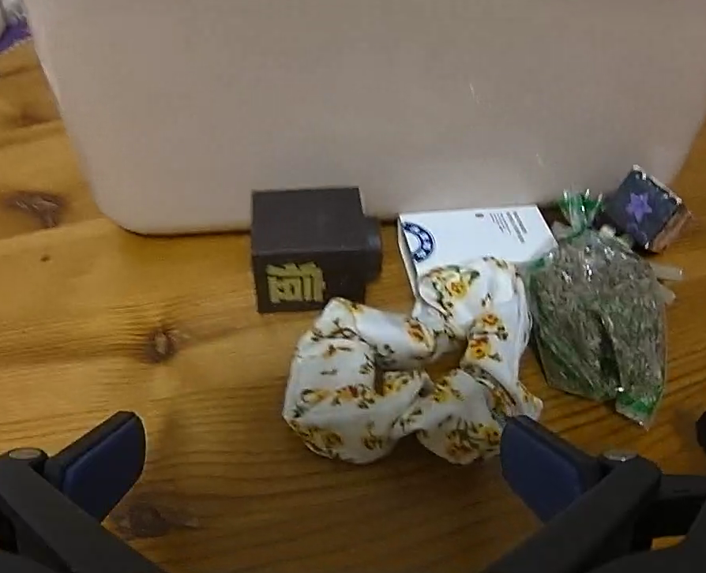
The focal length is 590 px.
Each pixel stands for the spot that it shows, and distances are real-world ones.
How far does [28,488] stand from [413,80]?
0.16 meters

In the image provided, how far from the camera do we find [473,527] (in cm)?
16.7

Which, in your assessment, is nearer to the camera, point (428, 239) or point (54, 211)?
point (428, 239)

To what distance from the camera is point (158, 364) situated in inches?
7.88

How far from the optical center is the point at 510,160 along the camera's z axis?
8.81 inches

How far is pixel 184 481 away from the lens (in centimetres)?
17.2

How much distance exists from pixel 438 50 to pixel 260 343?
0.12 meters

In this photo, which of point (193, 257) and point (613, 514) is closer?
point (613, 514)

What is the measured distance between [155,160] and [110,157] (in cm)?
1.8

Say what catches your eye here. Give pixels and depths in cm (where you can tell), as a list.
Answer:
- small black patterned box [644, 206]: 21.1 cm
- floral scrunchie [403, 372]
- dark cube box [313, 257]: 19.8 cm
- white card packet [471, 234]: 22.8 cm
- beige bin [388, 41]: 17.4 cm

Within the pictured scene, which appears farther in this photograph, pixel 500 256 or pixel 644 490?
pixel 500 256

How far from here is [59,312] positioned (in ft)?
0.70

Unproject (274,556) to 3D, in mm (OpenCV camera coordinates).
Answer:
(-22, 78, 159)

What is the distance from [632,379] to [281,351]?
0.12 meters

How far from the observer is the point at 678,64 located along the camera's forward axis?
19.5 centimetres

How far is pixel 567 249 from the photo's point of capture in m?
0.21

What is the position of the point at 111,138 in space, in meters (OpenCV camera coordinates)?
(-0.084, -0.052, 0.193)

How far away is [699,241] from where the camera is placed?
256mm
